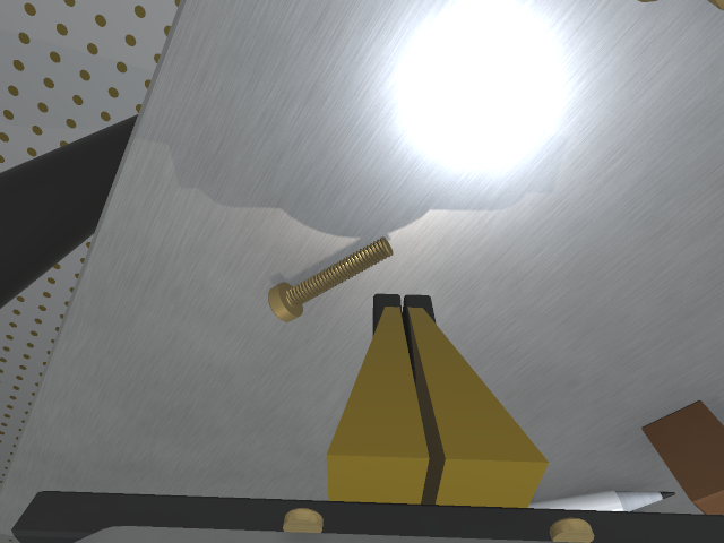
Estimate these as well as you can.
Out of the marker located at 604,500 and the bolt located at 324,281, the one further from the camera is the marker.
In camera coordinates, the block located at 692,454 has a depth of 19 cm.
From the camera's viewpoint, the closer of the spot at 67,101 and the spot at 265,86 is the spot at 265,86.
